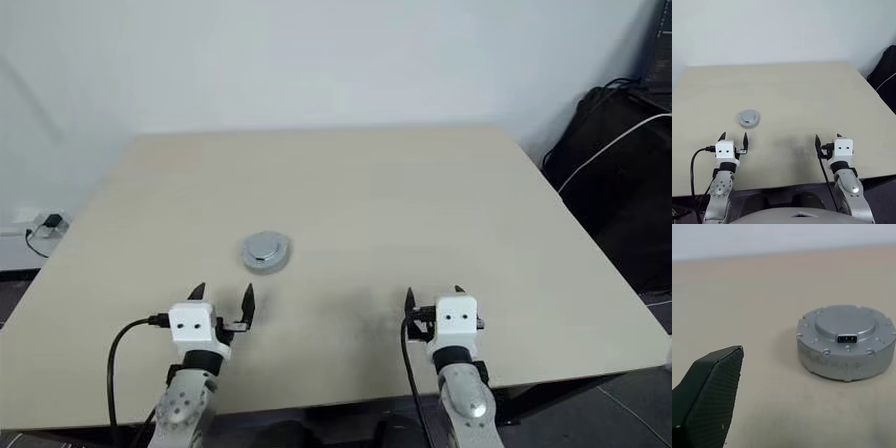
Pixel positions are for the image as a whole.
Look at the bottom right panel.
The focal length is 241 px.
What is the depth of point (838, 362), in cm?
17.8
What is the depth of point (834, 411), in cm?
16.8
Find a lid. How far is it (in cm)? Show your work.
Location: (845, 322)
Edges: (814, 322), (876, 323)
Size in pixels = sqrt((876 - 814)^2 + (323 - 322)^2) = 62 px
Actual size: about 5.0 cm
Depth = focal length * actual size / size in pixels = 241 * 5.0 / 62 = 19.4 cm
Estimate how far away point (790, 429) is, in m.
0.156
